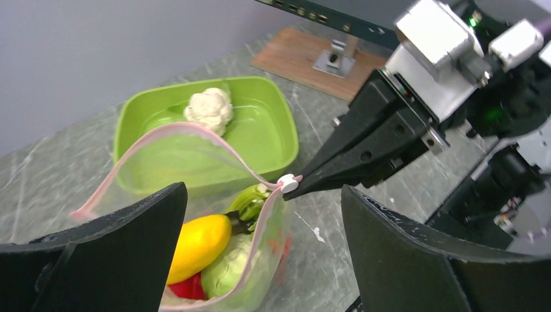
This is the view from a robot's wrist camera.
1. In 3D, how far are the fingertips from the smooth yellow fruit, in cm? Tell me briefly.
Looks like 18.7 cm.
